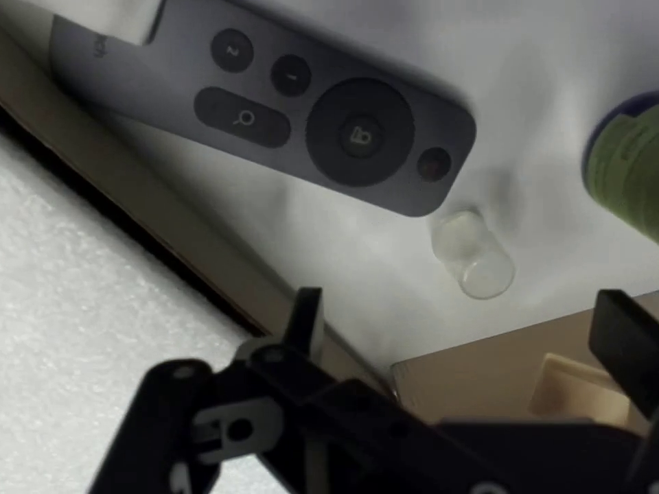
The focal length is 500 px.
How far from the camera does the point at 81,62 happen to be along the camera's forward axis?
6.21 inches

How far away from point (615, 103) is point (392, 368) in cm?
14.7

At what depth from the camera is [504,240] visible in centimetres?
21.3

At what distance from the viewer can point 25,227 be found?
134 millimetres

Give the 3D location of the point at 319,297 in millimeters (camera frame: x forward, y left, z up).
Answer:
(150, 3, -15)

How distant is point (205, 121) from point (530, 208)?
0.133 m

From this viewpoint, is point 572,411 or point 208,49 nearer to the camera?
point 208,49

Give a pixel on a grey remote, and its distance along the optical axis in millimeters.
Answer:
(260, 103), 169 millimeters

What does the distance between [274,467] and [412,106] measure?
0.408 ft

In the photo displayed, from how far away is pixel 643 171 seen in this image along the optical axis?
171mm

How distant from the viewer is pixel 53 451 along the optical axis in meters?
0.167

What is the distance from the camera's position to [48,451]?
167mm

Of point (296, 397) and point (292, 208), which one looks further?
point (292, 208)

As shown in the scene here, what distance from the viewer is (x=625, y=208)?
0.186m

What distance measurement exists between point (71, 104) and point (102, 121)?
11 millimetres

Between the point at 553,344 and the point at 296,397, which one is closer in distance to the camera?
the point at 296,397

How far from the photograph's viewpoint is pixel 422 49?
0.172 meters

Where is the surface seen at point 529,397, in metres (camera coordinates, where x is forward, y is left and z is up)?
(0.203, -0.083, -0.062)

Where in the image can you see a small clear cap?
[473, 254]
